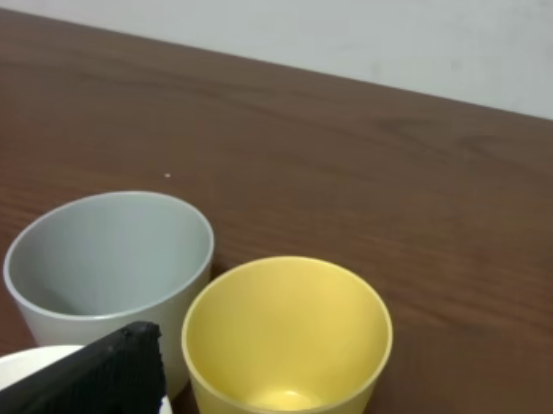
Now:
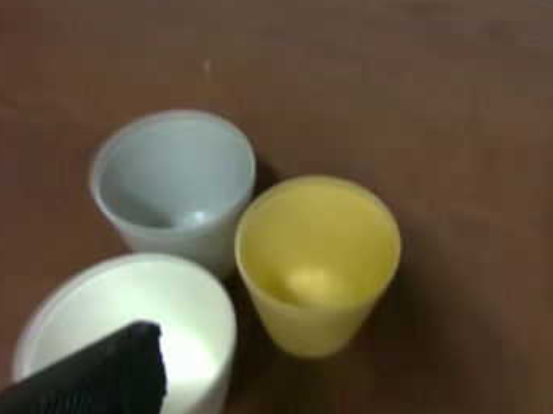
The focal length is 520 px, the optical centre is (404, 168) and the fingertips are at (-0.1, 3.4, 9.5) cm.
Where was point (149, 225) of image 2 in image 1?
[69, 313]
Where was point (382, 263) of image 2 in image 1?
[370, 351]
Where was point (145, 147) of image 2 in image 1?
[80, 222]
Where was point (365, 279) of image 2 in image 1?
[348, 377]
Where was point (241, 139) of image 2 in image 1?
[200, 217]
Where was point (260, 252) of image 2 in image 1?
[213, 349]
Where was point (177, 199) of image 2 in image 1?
[110, 288]
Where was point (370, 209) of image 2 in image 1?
[354, 286]
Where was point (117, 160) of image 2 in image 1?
[42, 234]
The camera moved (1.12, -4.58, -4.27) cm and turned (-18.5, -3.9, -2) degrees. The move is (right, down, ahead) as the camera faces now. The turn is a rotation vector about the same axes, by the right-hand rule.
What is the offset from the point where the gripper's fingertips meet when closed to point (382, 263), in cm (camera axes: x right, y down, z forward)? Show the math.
Match in image 1: (370, 351)
Lens distortion: small
Corrected for the turn = (370, 351) rotated by (18.5, 3.9, 2) degrees = (404, 175)
Parallax in y = 175 - 263 = -88 px
Pixels from centre = 175 - 168 = 7 px
Depth = (focal length · move down - pixels from centre · move ahead) / parallax = (520 · (-4.58) - 7 · (-4.27)) / (-88) = (-2381.6 - (-29.89)) / (-88) = -2351.71 / (-88) = 26.7 cm
Right of the camera = (x - centre x) · depth / focal length = (382 - 404) · 26.7 / 520 = -1.1 cm
Down from the camera = (y - centre y) · depth / focal length = (263 - 168) · 26.7 / 520 = 4.9 cm
Offset = (right, down, depth) - fingertips = (-1.1, 4.9, 26.7) - (-0.1, 3.4, 9.5) = (-1.0, 1.5, 17.2) cm
Between the fingers? no
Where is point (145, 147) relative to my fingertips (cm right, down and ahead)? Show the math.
Match in image 1: (80, 222)
Lens distortion: small
Corrected for the turn = (80, 222) rotated by (18.5, 3.9, 2) degrees = (122, 42)
Parallax in y = 42 - 147 = -105 px
Pixels from centre = 42 - 168 = -126 px
Depth = (focal length · move down - pixels from centre · move ahead) / parallax = (520 · (-4.58) - (-126) · (-4.27)) / (-105) = (-2381.6 - 538.02) / (-105) = -2919.62 / (-105) = 27.8 cm
Right of the camera = (x - centre x) · depth / focal length = (145 - 404) · 27.8 / 520 = -13.8 cm
Down from the camera = (y - centre y) · depth / focal length = (147 - 168) · 27.8 / 520 = -1.1 cm
Offset = (right, down, depth) - fingertips = (-13.8, -1.1, 27.8) - (-0.1, 3.4, 9.5) = (-13.7, -4.5, 18.3) cm
Between the fingers? no
